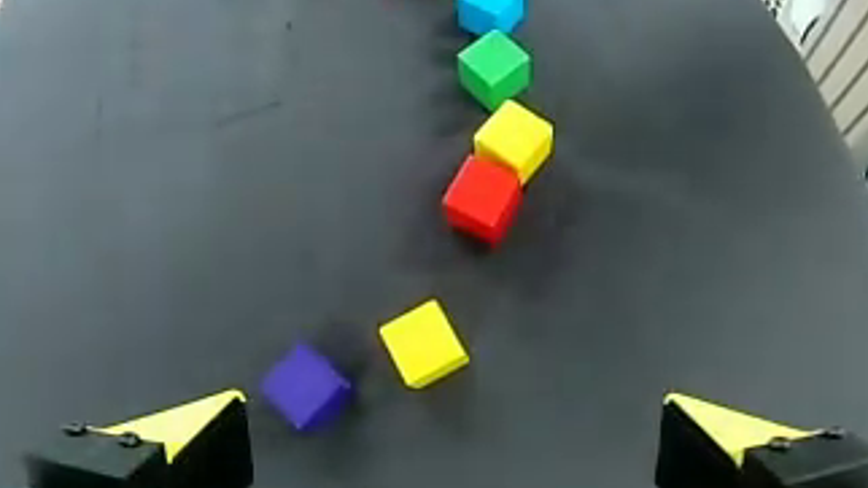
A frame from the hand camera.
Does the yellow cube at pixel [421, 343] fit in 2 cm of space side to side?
No

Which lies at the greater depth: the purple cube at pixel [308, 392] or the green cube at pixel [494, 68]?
The green cube

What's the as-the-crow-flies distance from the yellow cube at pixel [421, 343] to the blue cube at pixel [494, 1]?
20.5 cm

